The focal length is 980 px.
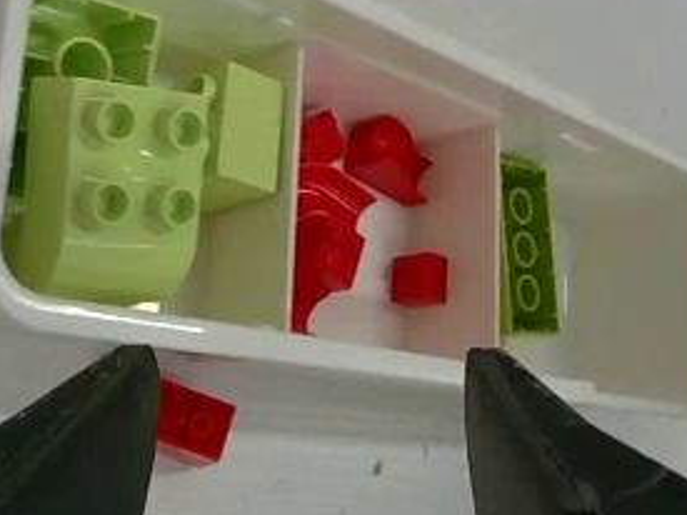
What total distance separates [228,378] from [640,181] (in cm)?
18.9

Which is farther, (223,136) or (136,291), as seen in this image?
(223,136)

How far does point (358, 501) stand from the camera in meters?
0.313

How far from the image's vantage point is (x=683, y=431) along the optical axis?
0.463 meters

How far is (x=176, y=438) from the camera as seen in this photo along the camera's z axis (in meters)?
0.254

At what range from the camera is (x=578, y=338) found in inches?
15.76

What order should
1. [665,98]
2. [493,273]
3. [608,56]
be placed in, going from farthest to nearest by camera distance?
[665,98]
[608,56]
[493,273]

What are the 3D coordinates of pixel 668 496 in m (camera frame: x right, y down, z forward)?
(0.030, 0.022, 0.088)

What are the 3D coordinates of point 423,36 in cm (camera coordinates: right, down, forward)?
(2.2, -6.1, 27.0)

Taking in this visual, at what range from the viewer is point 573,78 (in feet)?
1.431

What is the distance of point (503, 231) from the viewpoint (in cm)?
34.1

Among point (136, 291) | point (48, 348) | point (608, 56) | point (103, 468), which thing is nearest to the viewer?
point (103, 468)

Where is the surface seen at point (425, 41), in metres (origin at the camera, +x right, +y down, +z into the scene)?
(0.023, -0.060, 0.270)

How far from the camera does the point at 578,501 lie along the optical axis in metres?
0.086

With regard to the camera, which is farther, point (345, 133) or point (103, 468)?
point (345, 133)

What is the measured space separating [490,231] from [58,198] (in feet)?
0.528

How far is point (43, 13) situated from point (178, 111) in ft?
0.121

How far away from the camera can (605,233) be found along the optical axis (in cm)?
40.0

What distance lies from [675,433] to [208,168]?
304mm

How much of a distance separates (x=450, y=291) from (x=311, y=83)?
0.272 ft

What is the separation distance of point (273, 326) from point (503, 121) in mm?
117

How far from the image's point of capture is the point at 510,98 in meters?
0.305

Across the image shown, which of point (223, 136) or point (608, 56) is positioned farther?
point (608, 56)
